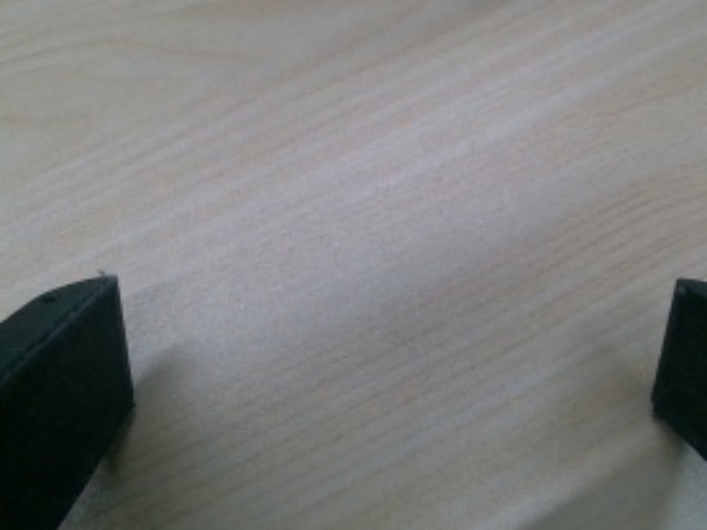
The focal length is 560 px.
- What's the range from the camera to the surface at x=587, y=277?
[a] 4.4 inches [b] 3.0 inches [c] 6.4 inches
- a
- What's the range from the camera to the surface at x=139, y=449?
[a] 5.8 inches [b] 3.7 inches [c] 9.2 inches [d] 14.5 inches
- b
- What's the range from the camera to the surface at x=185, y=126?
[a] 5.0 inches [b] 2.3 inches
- a
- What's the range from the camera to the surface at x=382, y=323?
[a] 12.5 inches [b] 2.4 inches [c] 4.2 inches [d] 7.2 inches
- c
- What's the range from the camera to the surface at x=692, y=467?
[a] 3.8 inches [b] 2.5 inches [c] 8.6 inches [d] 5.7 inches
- a
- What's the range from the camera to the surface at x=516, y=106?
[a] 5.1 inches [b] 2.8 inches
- a
